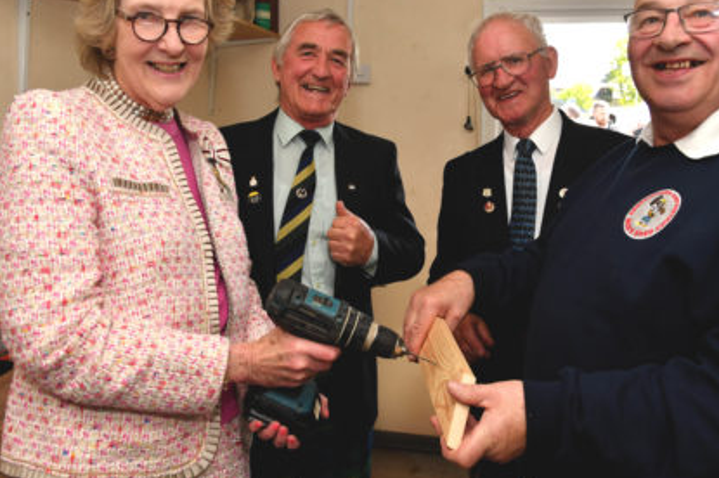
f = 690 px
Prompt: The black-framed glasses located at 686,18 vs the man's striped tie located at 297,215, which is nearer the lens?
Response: the black-framed glasses

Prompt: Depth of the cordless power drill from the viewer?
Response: about 35.8 in

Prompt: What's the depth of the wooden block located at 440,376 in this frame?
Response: about 35.8 in

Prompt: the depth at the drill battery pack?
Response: about 38.9 in

